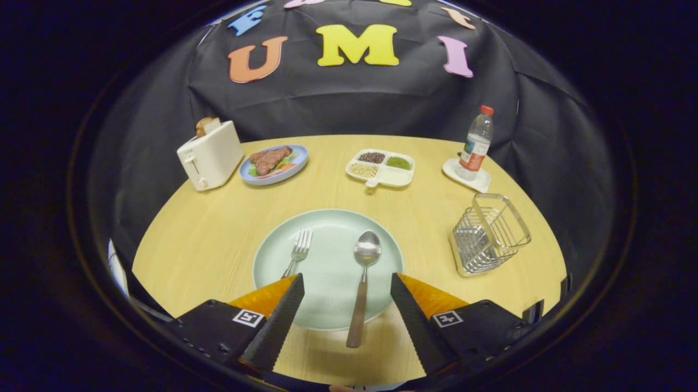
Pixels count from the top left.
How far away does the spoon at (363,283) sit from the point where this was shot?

0.200 m.

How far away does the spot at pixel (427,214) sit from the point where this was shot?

0.308 m.

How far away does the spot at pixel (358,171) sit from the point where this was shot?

0.406 m.

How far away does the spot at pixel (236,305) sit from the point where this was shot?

0.069 m.

